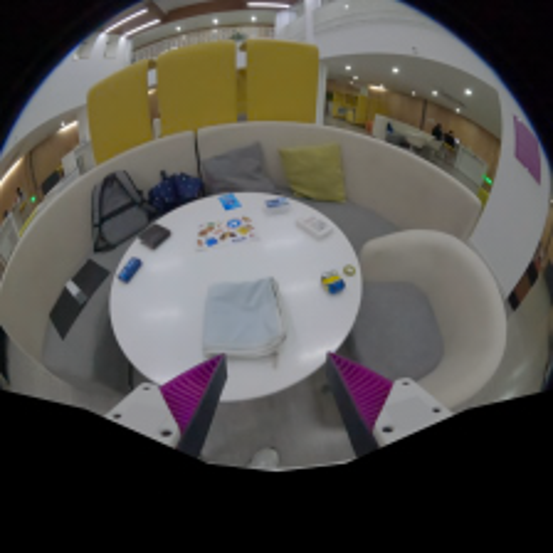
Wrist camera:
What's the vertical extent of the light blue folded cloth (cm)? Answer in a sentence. In this pose, the height of the light blue folded cloth is 3.8 cm.
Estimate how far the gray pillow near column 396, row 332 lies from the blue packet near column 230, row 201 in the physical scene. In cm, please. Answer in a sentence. The real-world distance between the blue packet near column 230, row 201 and the gray pillow near column 396, row 332 is approximately 85.1 cm.
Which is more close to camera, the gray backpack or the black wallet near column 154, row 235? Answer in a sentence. The nearer to the camera, of the gray backpack and the black wallet near column 154, row 235, is the black wallet.
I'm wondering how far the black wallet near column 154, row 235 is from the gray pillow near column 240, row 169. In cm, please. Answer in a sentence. The black wallet near column 154, row 235 lies at a distance from the gray pillow near column 240, row 169 of about 81.6 cm.
